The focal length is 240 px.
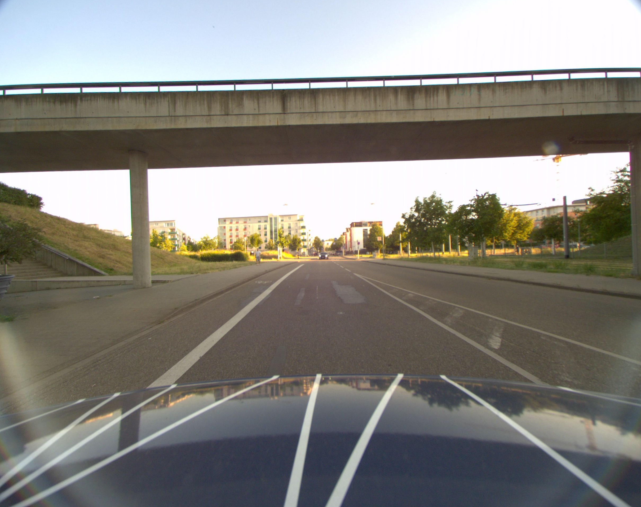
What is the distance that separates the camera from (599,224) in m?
22.9

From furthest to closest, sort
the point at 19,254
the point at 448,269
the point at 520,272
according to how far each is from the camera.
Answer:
the point at 448,269, the point at 520,272, the point at 19,254

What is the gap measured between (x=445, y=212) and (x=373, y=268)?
37.7 feet

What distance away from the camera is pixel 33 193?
1974 cm

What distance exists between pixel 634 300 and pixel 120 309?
585 inches

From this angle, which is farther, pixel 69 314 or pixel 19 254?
pixel 19 254

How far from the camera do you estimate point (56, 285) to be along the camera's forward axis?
1120cm

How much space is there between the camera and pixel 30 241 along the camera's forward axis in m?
8.73

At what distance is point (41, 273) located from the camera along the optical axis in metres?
13.5

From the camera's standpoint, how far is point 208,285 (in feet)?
35.5

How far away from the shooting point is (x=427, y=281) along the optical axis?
12.2m

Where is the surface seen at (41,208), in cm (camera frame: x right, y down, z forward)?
(-2397, -389, 2061)

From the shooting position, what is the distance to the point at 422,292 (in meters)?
9.22

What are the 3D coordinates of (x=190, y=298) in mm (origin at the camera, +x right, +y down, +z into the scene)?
(-4337, 1505, 8007)

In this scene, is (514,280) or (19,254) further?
(514,280)

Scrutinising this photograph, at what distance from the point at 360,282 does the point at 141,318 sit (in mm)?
8901

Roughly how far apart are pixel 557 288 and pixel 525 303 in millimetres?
3608

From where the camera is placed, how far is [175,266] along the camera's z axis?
76.2 feet

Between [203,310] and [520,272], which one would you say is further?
[520,272]

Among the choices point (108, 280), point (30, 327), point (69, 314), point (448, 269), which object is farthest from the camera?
point (448, 269)

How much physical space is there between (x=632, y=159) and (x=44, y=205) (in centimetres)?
3814

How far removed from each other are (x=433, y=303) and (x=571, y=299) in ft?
14.7

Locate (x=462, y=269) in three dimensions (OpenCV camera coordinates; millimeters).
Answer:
(10164, 1125, 17325)
